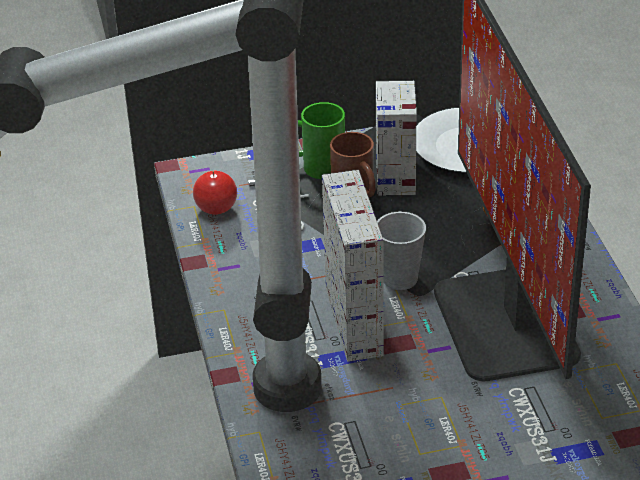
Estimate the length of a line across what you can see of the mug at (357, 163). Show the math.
Actual size ≈ 6.7 cm
Edges: (331, 165), (373, 163)
Apparent size = √((373 - 331)² + (165 - 163)²) = 42 px
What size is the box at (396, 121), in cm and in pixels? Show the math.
Actual size ≈ 18.3 cm
Edges: (396, 81), (396, 194)
Apparent size = 194 - 81 = 113 px
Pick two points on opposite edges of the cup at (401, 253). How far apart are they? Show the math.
Actual size ≈ 11.6 cm
Edges: (401, 212), (401, 289)
Apparent size = 289 - 212 = 77 px
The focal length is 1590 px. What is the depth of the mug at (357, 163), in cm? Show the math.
Distance = focal length × actual size / apparent size = 1590 × 6.7 / 42 = 253.6 cm
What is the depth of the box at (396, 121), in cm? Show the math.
Distance = focal length × actual size / apparent size = 1590 × 18.3 / 113 = 257.5 cm
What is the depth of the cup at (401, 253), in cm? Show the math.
Distance = focal length × actual size / apparent size = 1590 × 11.6 / 77 = 239.5 cm
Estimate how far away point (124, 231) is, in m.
3.723
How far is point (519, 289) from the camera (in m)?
2.257
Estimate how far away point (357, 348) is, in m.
2.268
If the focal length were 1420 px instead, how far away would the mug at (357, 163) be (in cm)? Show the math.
Distance = focal length × actual size / apparent size = 1420 × 6.7 / 42 = 226.5 cm
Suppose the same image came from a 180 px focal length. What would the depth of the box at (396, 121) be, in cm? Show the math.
Distance = focal length × actual size / apparent size = 180 × 18.3 / 113 = 29.2 cm
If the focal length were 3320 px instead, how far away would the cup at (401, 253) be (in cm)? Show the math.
Distance = focal length × actual size / apparent size = 3320 × 11.6 / 77 = 500.2 cm
